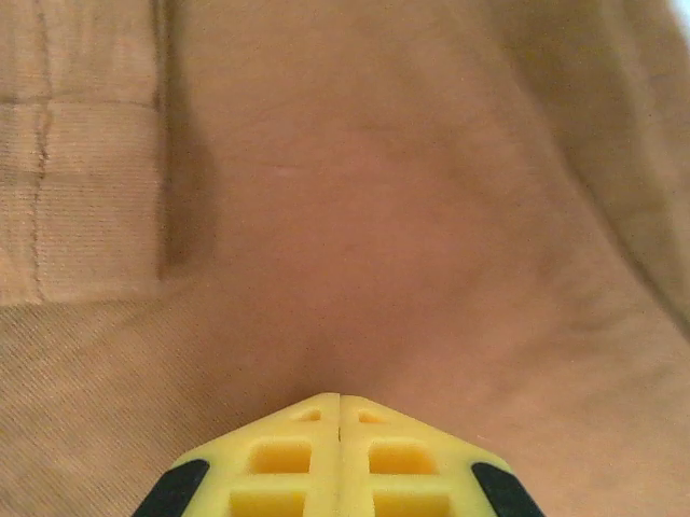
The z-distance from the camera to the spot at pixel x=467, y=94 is 12 cm.
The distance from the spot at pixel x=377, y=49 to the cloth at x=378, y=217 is 4 cm.
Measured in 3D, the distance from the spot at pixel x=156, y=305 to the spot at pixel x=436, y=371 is 7 cm.
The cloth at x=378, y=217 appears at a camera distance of 11 cm.
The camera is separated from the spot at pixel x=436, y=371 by 11 cm.
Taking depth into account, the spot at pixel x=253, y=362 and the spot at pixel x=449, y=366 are 5 cm apart.
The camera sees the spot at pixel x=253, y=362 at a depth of 10 cm.
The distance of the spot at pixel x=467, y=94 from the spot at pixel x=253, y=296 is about 8 cm.
